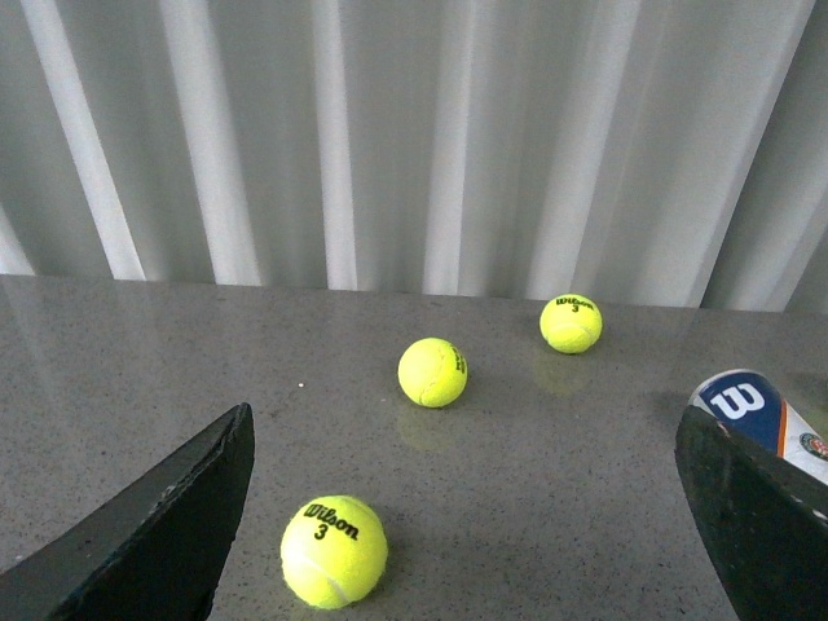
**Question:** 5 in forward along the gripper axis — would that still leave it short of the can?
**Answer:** yes

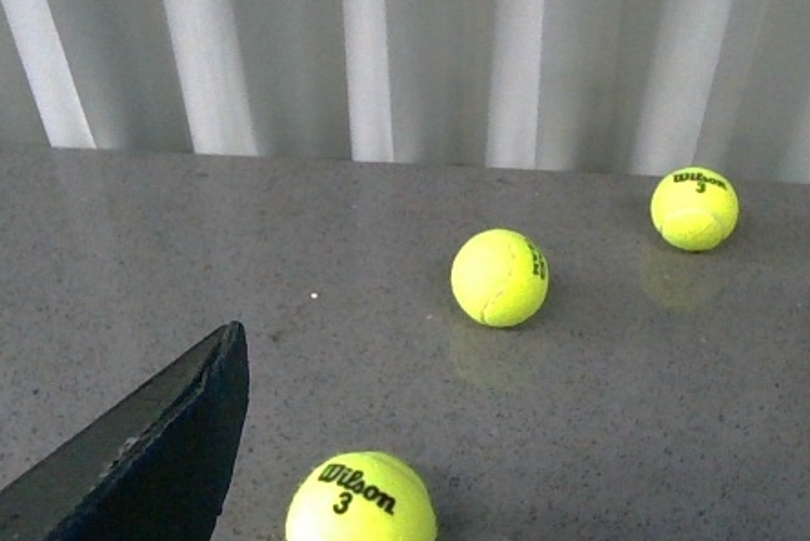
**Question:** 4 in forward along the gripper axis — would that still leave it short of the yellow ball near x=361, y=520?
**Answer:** yes

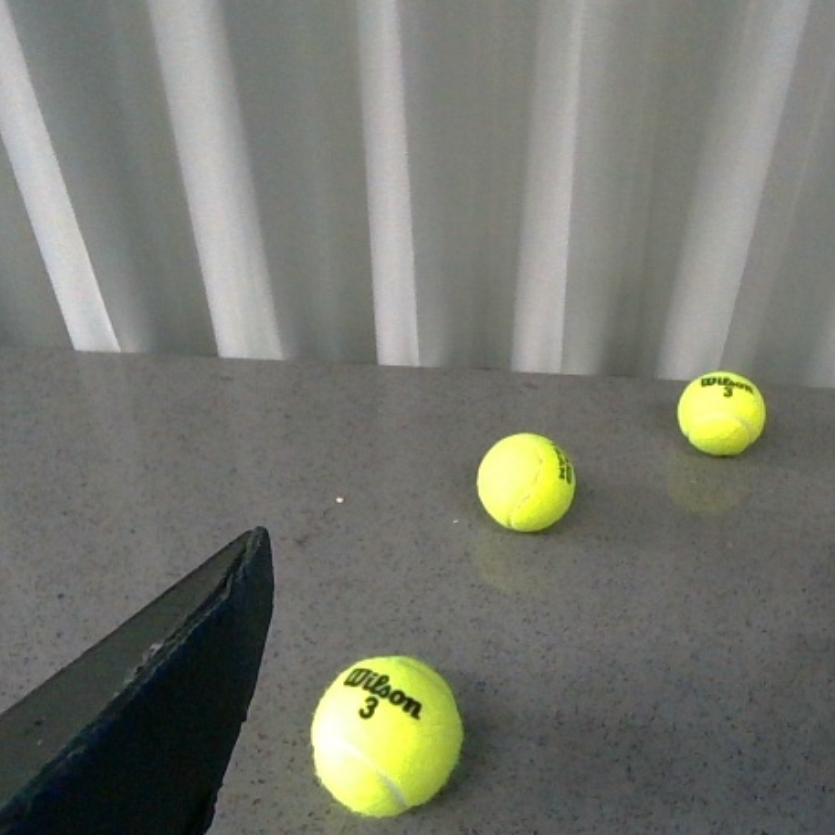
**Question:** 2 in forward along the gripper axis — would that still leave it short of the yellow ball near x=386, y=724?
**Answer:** yes

